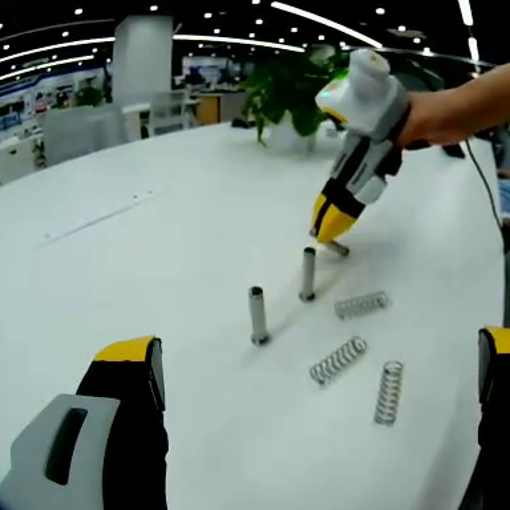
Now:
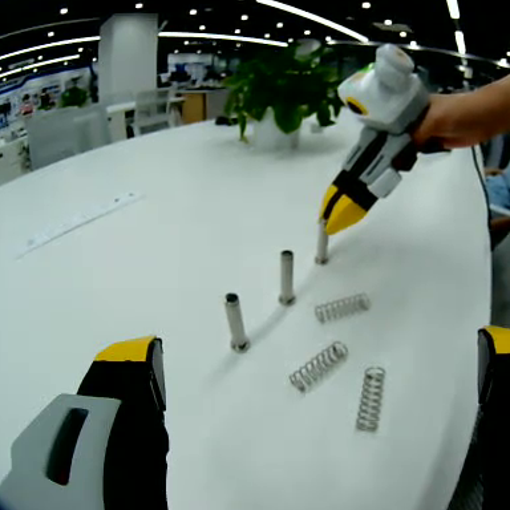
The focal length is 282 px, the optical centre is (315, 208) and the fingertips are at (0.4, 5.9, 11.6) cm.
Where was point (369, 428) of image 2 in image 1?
[387, 421]
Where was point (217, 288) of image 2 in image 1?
[237, 284]
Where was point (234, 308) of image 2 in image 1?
[258, 302]
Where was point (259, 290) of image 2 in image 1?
[279, 286]
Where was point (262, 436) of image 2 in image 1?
[281, 427]
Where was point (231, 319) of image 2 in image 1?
[254, 312]
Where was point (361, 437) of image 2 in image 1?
[379, 430]
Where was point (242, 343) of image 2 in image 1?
[262, 337]
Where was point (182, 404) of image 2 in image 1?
[199, 396]
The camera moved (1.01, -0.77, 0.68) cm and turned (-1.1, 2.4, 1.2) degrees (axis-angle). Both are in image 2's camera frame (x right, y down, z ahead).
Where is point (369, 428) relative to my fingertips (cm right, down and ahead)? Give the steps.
Same point in image 1: (387, 421)
Lens distortion: too large to triangulate
Depth: about 15.5 cm
Right of the camera: about 3.9 cm
Down from the camera: about 15.8 cm
From the fingertips = (right, down, depth) - fingertips = (3.9, 15.8, 15.5) - (0.4, 5.9, 11.6) = (3.5, 9.9, 3.9) cm
Between the fingers? no
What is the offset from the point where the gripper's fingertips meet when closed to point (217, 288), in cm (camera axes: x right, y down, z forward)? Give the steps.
Same point in image 1: (237, 284)
Lens distortion: small
Corrected for the turn = (237, 284) rotated by (1.1, -2.4, -1.2) degrees = (226, 281)
Disparity in x = 226 - 217 = 9 px, too small to triangulate
Depth: about 28.1 cm
Right of the camera: about -10.6 cm
Down from the camera: about 8.6 cm
From the fingertips = (right, down, depth) - fingertips = (-10.6, 8.6, 28.1) - (0.4, 5.9, 11.6) = (-11.0, 2.7, 16.5) cm
Between the fingers? no
